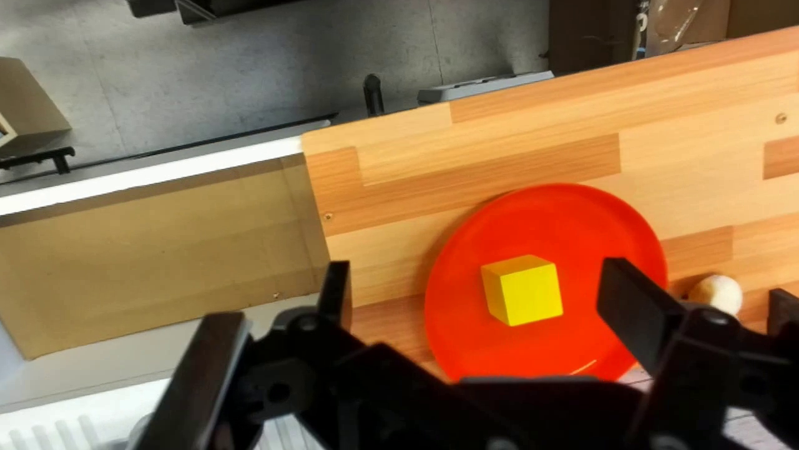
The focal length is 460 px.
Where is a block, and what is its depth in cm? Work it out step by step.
Location: (524, 289)
Edges: (485, 298), (558, 282)
Apparent span = sqrt((558 - 485)^2 + (298 - 282)^2) = 75 px
Actual span: about 5.7 cm
Depth = focal length * actual span / apparent span = 460 * 5.7 / 75 = 35.0 cm
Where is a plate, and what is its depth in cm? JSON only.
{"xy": [562, 219], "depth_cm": 35.9}
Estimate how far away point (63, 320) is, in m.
0.438
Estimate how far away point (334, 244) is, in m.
0.356
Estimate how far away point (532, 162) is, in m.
0.351
